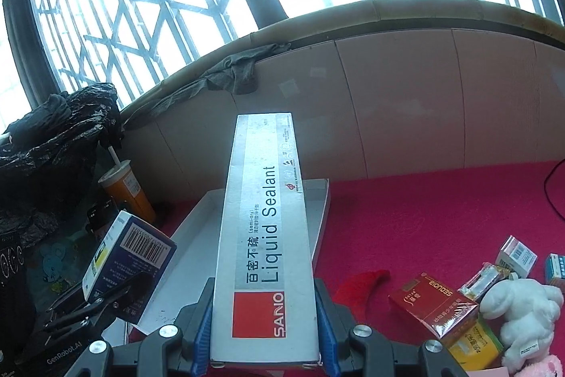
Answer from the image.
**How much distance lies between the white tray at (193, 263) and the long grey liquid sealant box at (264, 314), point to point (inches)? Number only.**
12.9

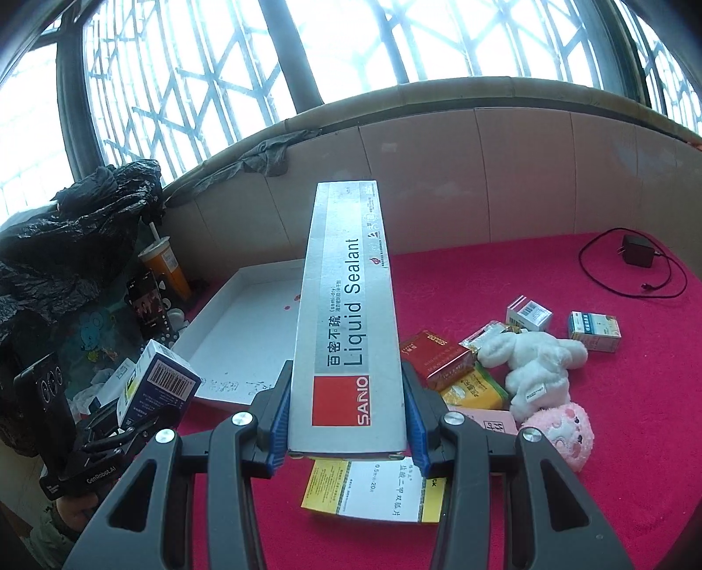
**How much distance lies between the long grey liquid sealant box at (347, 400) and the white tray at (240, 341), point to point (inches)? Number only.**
14.1

